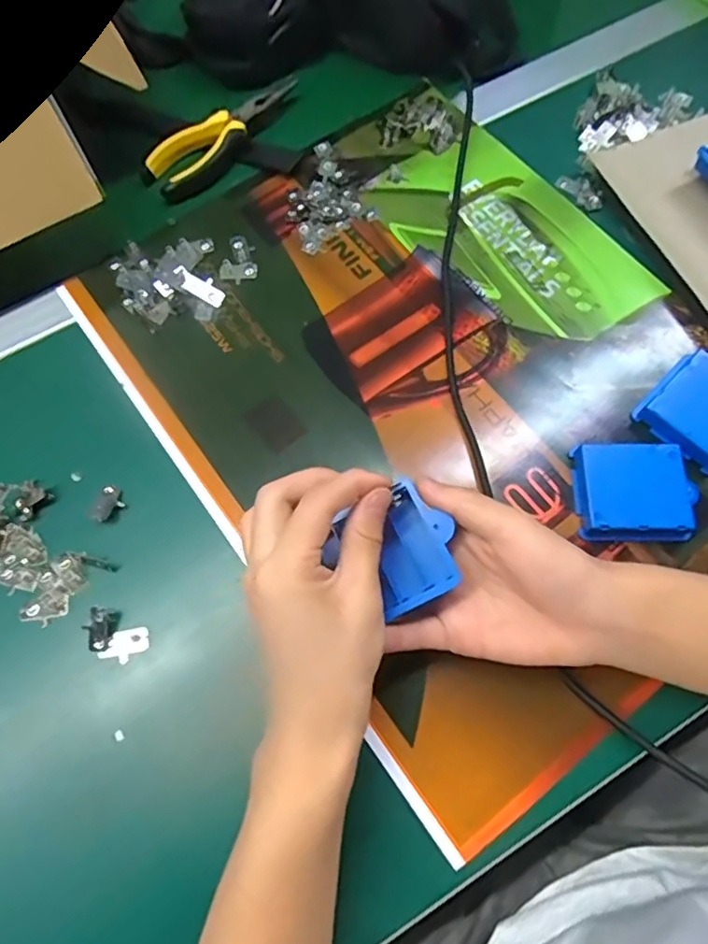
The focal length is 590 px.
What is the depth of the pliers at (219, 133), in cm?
49.4
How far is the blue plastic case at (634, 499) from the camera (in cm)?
37.9
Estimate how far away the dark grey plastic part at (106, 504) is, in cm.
39.3
